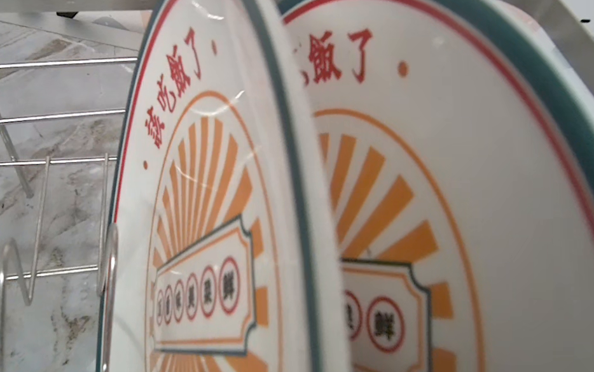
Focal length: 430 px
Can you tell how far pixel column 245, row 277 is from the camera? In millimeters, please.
97 millimeters
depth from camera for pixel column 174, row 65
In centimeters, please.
13.0 centimeters
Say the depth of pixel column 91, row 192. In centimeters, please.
23.9 centimeters
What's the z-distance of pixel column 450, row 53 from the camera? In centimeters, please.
8.3 centimeters
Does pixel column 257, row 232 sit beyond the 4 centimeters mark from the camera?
yes
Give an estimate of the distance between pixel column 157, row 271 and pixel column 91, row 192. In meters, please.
0.118 meters
